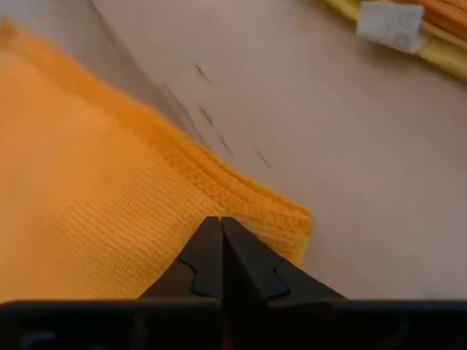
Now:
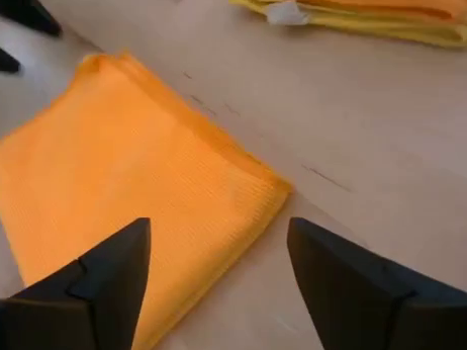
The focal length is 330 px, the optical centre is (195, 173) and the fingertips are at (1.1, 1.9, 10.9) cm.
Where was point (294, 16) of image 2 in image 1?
[405, 37]
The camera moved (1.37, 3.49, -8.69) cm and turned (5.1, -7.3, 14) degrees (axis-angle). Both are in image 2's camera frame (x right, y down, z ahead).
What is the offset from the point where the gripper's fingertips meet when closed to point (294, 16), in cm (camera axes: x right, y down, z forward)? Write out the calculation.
Match in image 1: (405, 37)
Lens distortion: small
Without the rotation = (405, 37) rotated by (-5.1, 7.3, -14) degrees = (420, 7)
Shift in x = 420 − 294 = 126 px
Pixels from centre = 420 − 195 = 225 px
Depth = (focal length × move right − pixels from centre × move ahead) / shift = (330 × 1.37 − 225 × (-8.69)) / 126 = (452.1 − (-1955.25)) / 126 = 2407.35 / 126 = 19.1 cm
Right of the camera = (x − centre x) × depth / focal length = (294 − 195) × 19.1 / 330 = 5.7 cm
Down from the camera = (y − centre y) × depth / focal length = (16 − 173) × 19.1 / 330 = -9.1 cm
From the fingertips = (right, down, depth) − fingertips = (5.7, -9.1, 19.1) − (1.1, 1.9, 10.9) = (4.6, -11.0, 8.2) cm
Between the fingers? no
